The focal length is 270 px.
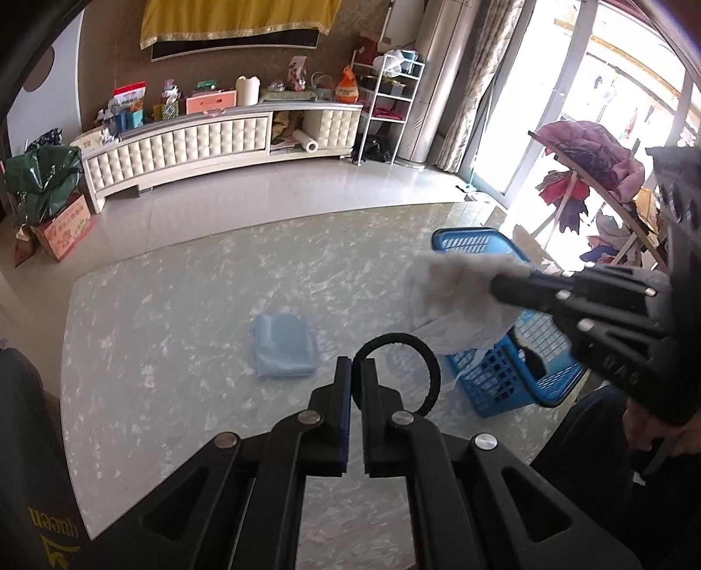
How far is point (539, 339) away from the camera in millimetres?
356

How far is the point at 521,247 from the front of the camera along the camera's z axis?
0.639 m

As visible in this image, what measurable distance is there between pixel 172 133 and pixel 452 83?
183.3 cm

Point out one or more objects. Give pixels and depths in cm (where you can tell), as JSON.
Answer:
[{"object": "folded light blue cloth", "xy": [285, 347], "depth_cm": 31.9}, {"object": "white cabinet", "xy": [210, 140], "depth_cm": 109.9}, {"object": "wire shelf", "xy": [390, 110]}, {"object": "blue basket", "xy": [504, 373], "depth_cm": 25.7}, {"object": "black hair band", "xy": [401, 373]}, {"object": "marble table", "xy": [175, 329], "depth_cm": 30.0}]

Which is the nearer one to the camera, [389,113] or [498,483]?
[498,483]

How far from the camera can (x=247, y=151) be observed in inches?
50.38

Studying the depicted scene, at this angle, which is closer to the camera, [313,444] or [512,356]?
[313,444]

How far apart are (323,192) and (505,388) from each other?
4.389 ft

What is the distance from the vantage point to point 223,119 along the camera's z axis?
103.4cm

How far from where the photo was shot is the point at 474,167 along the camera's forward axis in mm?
1897

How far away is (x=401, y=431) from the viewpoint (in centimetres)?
6.9

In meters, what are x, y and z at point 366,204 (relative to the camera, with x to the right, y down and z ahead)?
(0.068, -0.484, 1.393)

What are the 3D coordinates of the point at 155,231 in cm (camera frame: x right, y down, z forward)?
(-89.4, -28.3, 94.5)

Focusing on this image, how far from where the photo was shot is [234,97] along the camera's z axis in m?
0.975

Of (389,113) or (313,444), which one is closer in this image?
(313,444)

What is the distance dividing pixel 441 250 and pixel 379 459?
28.8 cm

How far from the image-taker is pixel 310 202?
4.240 ft

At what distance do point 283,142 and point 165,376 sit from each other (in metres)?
1.597
